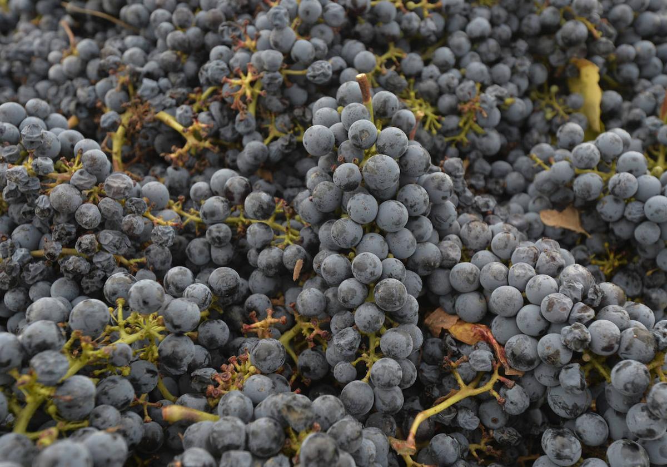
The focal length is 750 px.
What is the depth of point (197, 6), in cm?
36.0
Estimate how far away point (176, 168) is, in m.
0.332
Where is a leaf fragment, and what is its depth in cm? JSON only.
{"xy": [467, 334], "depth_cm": 28.7}
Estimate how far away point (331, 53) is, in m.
0.338
